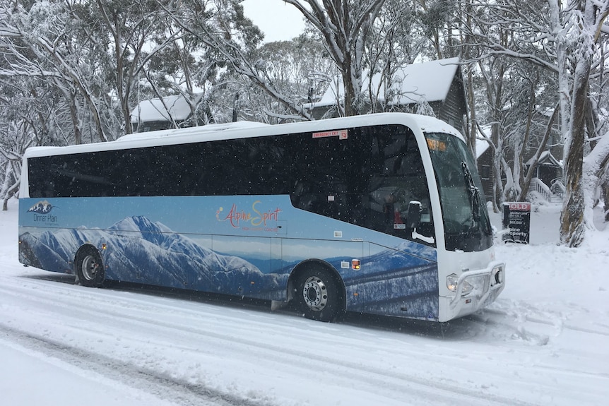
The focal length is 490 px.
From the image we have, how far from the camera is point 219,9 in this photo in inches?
860

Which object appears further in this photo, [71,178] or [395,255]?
[71,178]

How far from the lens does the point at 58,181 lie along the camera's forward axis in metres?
12.3

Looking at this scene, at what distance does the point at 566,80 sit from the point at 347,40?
624cm

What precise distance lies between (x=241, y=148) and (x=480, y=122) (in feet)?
115

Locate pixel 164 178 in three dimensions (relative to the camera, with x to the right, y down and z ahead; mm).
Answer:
(-2925, -518, 10312)

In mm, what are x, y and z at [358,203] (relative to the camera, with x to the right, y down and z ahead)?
(857, 0, 7805)

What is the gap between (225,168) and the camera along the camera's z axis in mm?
9398

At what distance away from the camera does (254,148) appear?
909 centimetres

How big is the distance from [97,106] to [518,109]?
79.8ft

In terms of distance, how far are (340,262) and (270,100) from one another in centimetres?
2848

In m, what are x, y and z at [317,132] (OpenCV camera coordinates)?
(0.22, -1.20, 8.35)

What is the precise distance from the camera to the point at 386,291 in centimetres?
756

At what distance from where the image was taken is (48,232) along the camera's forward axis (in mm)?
12469

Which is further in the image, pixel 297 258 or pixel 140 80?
pixel 140 80

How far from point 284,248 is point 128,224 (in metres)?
4.27

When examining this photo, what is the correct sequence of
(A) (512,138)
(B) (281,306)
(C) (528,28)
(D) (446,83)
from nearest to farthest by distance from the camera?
(B) (281,306) → (C) (528,28) → (D) (446,83) → (A) (512,138)

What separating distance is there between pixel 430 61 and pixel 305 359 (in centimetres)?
2673

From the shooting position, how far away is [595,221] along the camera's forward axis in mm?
18062

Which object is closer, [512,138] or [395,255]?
[395,255]

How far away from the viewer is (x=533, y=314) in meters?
8.39

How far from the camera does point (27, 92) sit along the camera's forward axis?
30.8 meters

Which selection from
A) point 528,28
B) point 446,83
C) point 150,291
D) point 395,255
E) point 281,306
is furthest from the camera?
point 446,83
